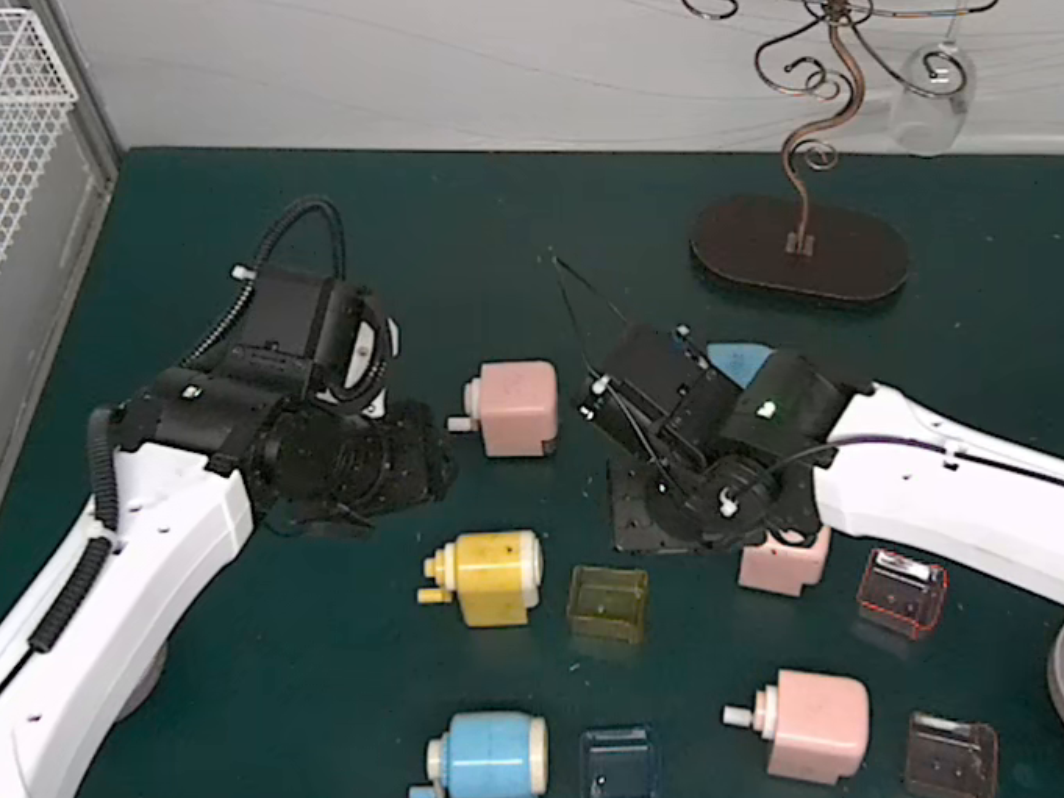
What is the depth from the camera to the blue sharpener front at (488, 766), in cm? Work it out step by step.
Real span ≈ 8.4 cm
Edge pixels: (425, 766), (550, 766)
Span in the image = 550 - 425 = 125 px
Focal length ≈ 1140 px
Distance from the camera = focal length × real span / span in the image = 1140 × 8.4 / 125 = 76.6 cm
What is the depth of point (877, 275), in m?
1.119
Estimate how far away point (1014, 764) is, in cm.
84.0
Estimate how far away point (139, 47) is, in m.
1.156
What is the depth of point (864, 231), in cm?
114.9
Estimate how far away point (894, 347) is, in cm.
110.5
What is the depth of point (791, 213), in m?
1.107
